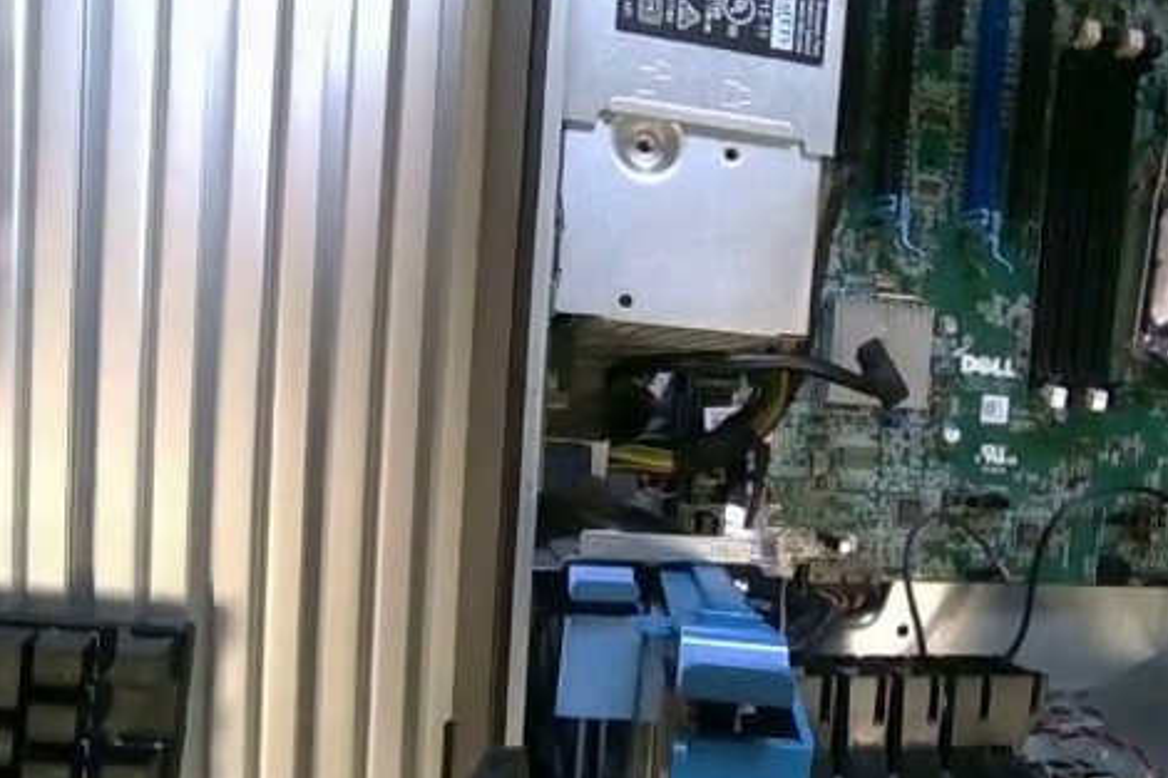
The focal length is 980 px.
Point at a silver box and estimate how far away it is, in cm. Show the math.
Pixel: (697, 145)
Edge pixels: (565, 96), (836, 116)
Span in pixels = √((836 - 565)² + (116 - 96)²) = 272 px
Physical span ≈ 6.5 cm
Distance = focal length × physical span / span in pixels = 980 × 6.5 / 272 = 23.4 cm
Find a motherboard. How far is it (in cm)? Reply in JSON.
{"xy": [1087, 83], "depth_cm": 41.3}
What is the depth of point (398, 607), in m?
0.392
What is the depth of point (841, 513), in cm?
41.1
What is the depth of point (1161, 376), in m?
0.443
